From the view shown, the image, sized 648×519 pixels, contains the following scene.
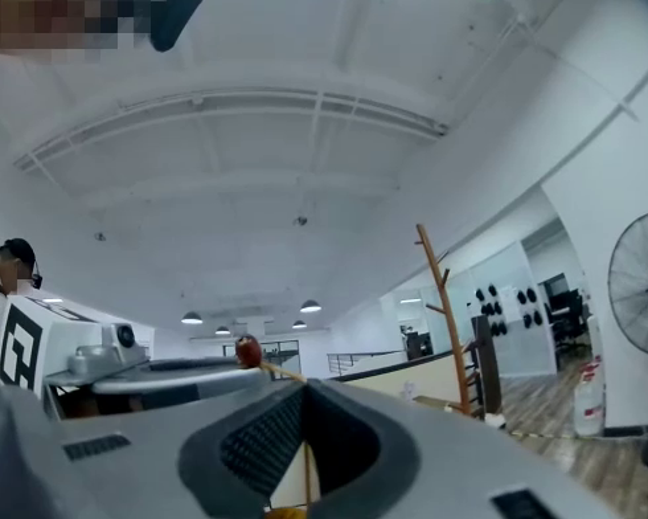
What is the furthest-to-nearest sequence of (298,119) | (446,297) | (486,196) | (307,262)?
1. (307,262)
2. (298,119)
3. (486,196)
4. (446,297)

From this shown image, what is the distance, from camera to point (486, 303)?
351.2 cm

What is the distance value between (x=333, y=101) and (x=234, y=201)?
2.081m

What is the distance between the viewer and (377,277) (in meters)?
4.080

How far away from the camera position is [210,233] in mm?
3493

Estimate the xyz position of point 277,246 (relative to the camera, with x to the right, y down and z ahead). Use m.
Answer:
(-1.025, -0.283, 4.292)

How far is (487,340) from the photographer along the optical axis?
5.985 feet

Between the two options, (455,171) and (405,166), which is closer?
(455,171)

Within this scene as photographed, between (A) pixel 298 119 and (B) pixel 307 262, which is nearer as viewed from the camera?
(A) pixel 298 119

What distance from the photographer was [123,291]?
12.249 ft

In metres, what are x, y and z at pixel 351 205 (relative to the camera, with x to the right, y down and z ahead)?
(0.504, -0.992, 3.651)

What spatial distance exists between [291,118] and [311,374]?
6.330 metres

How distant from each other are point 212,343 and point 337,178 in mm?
6668

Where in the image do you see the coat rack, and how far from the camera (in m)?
(451, 331), 0.705 m

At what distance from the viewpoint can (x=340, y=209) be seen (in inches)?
146.15

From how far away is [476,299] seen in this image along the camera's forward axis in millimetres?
3747

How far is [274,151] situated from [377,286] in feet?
10.252

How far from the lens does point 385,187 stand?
125.87 inches
